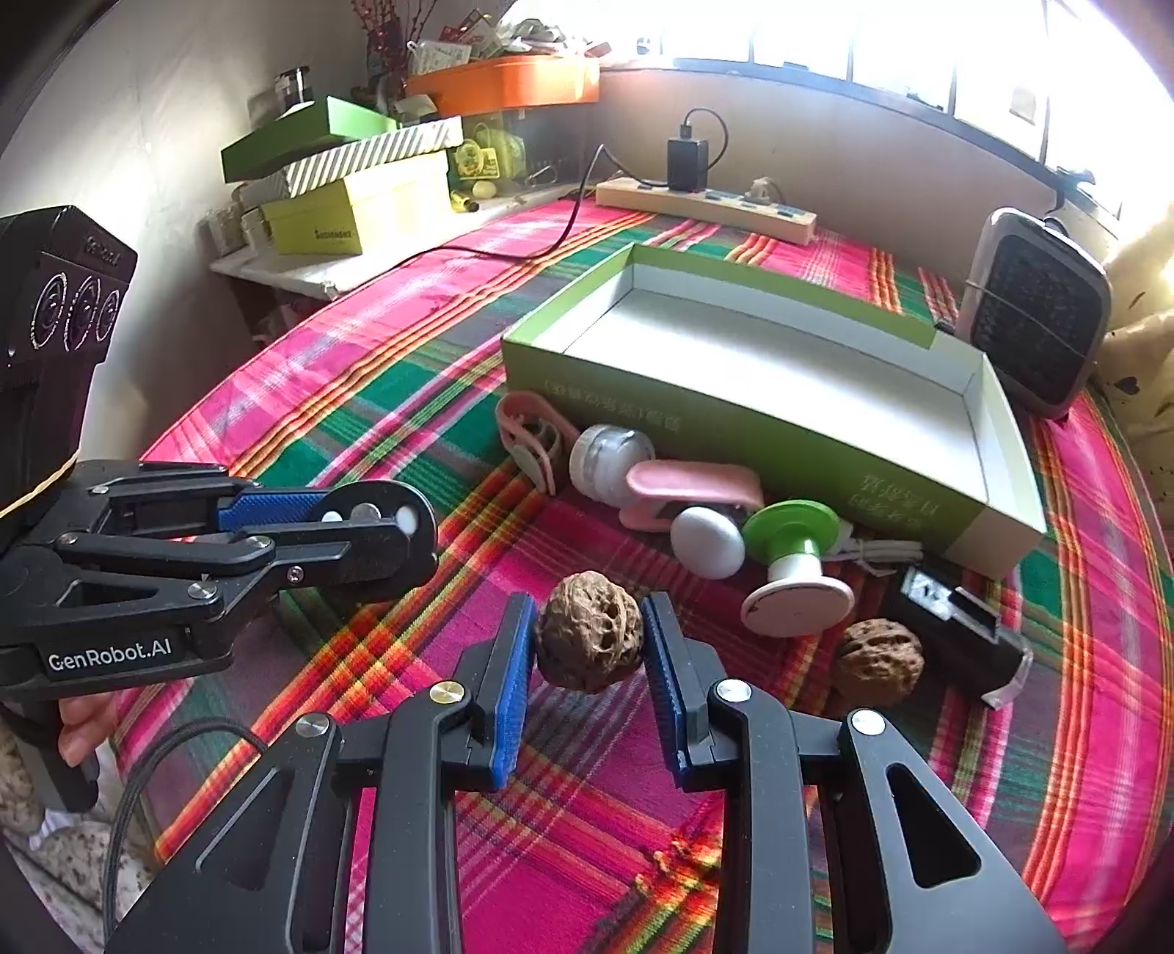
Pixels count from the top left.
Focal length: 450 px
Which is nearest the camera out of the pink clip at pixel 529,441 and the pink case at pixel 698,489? The nearer one is the pink case.
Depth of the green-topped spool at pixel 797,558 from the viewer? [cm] Somewhere near 12.1 centimeters.
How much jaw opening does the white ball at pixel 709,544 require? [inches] I'd estimate 1.0 inches.
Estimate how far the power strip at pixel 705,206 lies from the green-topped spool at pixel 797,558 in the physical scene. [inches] approx 17.2 inches
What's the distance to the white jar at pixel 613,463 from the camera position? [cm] It's about 15.0 centimeters away.
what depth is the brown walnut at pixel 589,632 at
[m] 0.099 meters from the camera.
